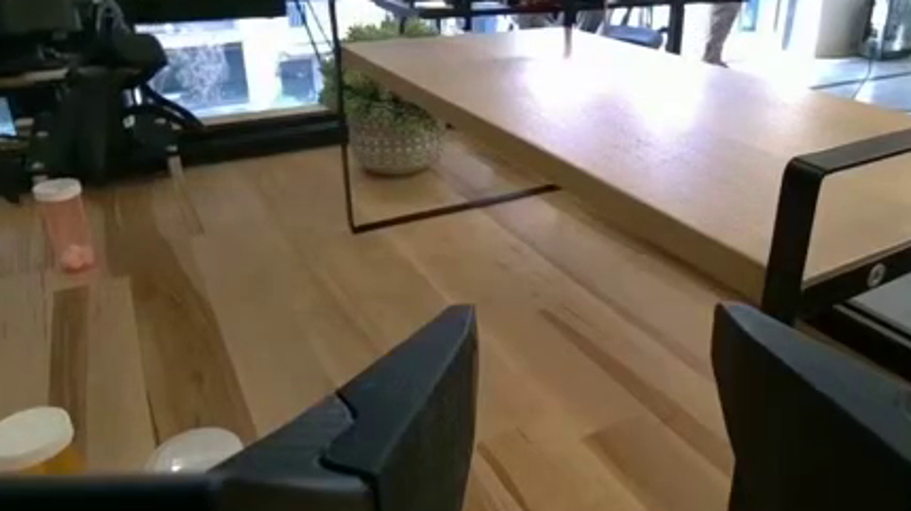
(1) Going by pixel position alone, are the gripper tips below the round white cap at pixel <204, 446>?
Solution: no
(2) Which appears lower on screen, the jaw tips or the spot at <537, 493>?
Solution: the spot at <537, 493>
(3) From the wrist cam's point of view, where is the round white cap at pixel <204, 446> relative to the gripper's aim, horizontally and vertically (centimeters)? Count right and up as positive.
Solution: -13.2, -10.9
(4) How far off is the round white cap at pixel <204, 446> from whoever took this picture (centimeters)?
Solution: 24.6
